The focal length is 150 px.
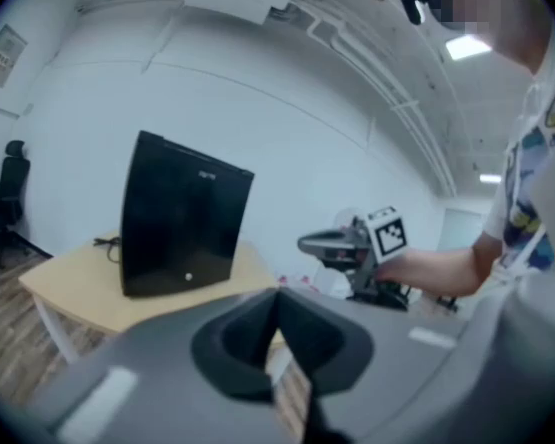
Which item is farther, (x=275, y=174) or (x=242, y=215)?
(x=275, y=174)

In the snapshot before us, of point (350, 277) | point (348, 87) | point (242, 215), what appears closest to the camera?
point (350, 277)

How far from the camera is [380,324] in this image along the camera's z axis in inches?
2.27

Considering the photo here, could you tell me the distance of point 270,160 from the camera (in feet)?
4.146

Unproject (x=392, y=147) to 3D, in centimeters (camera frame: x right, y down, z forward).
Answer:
(178.9, -112.9, 184.5)

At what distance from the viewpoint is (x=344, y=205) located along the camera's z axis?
166.5cm

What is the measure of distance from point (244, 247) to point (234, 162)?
2.314 feet

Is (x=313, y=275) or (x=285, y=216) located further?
(x=313, y=275)

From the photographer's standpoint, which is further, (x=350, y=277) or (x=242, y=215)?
(x=242, y=215)

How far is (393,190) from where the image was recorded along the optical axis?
199.2cm

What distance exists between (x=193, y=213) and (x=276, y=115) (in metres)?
1.247

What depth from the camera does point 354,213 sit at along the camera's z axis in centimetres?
149.7

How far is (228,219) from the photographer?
529 mm

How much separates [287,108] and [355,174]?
3.532 feet

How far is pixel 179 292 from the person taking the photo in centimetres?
44.9

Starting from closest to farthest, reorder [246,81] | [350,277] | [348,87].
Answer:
1. [350,277]
2. [246,81]
3. [348,87]

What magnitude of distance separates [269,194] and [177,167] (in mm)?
1010

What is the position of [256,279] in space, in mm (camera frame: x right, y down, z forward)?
(-106, 293, 740)

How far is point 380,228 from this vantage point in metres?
0.208

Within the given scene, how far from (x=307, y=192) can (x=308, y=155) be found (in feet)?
1.208

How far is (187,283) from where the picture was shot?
0.463m

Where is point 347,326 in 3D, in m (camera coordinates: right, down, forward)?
(0.034, 0.052, 0.063)

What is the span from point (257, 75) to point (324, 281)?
219.9cm
